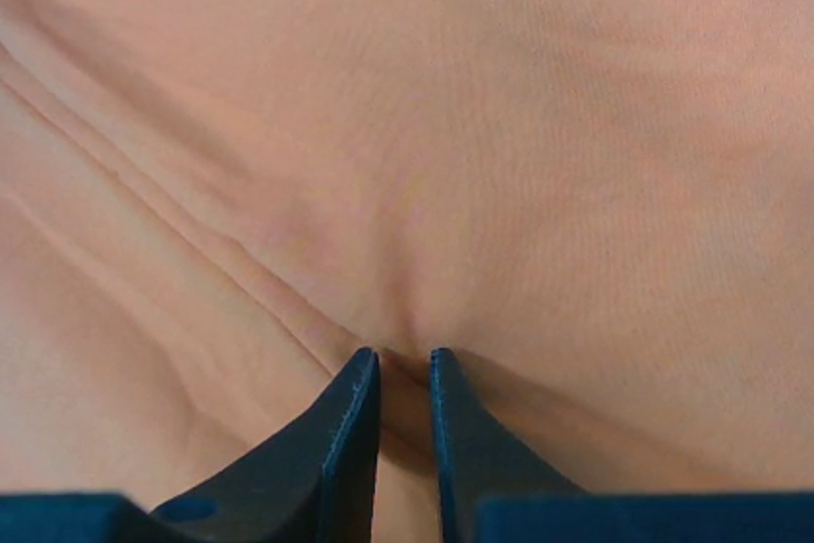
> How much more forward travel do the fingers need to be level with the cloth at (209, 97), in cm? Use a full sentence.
In the pointing direction, the distance still to close between the jaws and the cloth at (209, 97) is 4.9 cm.
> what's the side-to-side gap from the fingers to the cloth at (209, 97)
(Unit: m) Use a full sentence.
In the left-right direction, the cloth at (209, 97) is displaced from the claw by 0.041 m to the left.
